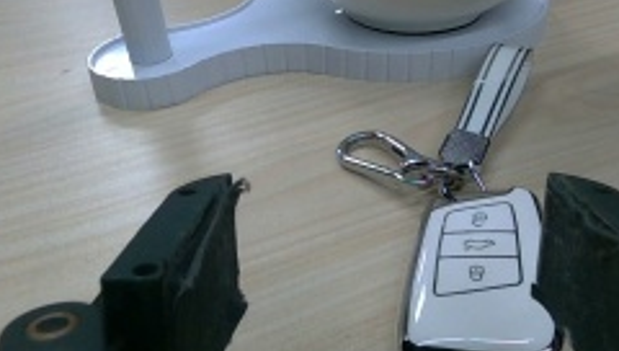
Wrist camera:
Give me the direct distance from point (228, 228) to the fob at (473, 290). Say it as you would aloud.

eight centimetres

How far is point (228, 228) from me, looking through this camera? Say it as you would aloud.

ten centimetres

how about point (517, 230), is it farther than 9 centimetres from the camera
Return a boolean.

true

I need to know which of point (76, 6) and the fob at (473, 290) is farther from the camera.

point (76, 6)

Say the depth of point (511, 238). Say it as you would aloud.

fifteen centimetres

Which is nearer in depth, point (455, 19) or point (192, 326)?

point (192, 326)

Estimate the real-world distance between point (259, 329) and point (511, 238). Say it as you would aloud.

eight centimetres

